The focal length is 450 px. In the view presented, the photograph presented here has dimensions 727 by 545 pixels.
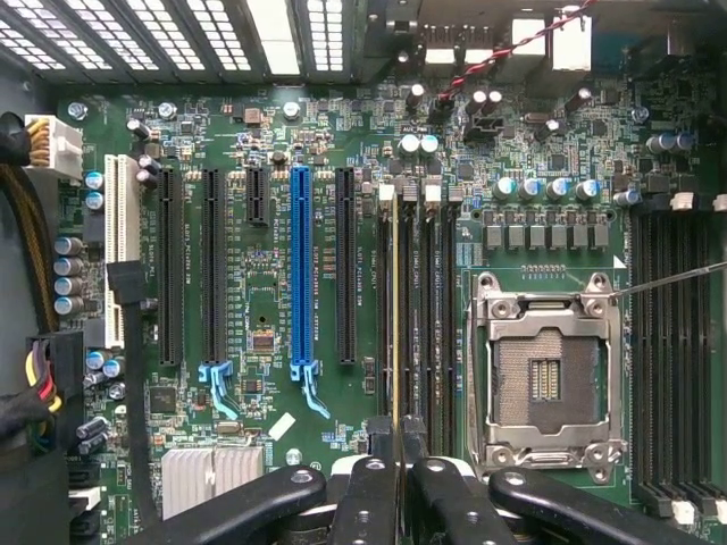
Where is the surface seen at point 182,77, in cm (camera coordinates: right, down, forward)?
(-8.4, -9.4, 20.7)

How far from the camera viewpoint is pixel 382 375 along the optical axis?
8.38 inches

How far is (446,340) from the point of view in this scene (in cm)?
21.4

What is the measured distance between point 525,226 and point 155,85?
0.190 meters

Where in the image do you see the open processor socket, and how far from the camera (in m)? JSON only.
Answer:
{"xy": [545, 380], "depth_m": 0.216}

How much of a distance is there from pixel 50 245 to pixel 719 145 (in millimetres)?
327

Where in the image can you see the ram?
(394, 305)

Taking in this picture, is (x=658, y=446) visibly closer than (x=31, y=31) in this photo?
No

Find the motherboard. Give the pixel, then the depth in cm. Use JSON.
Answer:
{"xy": [272, 262], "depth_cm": 21.4}

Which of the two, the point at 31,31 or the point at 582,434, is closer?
the point at 31,31

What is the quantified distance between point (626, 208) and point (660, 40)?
0.076m

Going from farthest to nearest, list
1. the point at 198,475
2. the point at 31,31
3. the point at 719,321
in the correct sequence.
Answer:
1. the point at 719,321
2. the point at 198,475
3. the point at 31,31

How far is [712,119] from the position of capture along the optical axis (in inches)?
8.28

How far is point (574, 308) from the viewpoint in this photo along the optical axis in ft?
0.709

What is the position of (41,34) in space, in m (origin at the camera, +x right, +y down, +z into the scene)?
(-0.123, -0.094, 0.170)

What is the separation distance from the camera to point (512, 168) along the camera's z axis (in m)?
0.218

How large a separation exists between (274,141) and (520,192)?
0.121m

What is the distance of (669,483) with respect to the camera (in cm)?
21.6

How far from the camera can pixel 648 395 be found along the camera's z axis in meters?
0.218

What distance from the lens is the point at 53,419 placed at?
17.6 centimetres
